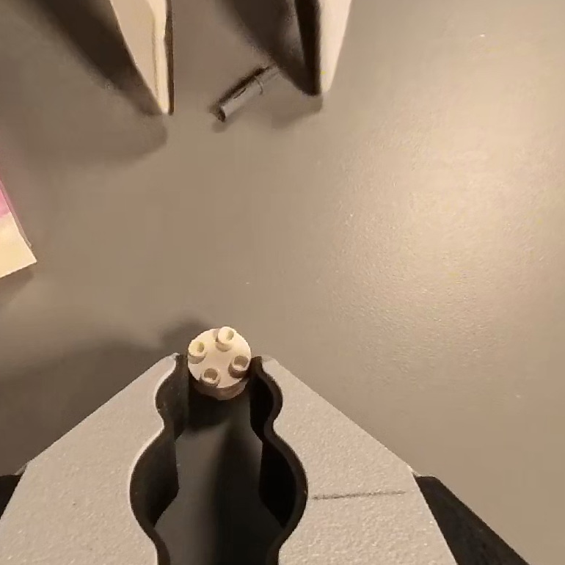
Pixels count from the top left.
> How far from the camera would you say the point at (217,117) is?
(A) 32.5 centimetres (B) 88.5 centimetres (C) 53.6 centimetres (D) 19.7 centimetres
(D) 19.7 centimetres
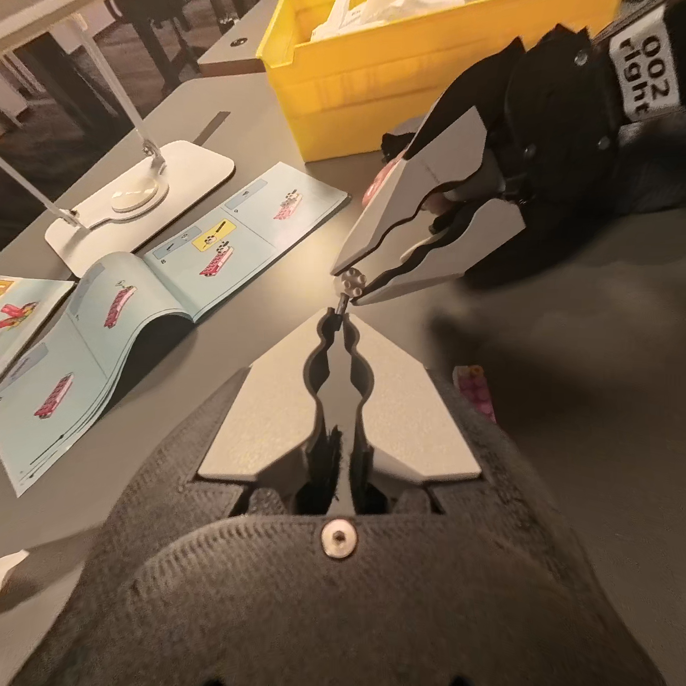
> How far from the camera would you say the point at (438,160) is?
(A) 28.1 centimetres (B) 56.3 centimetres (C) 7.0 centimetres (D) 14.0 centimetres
(D) 14.0 centimetres
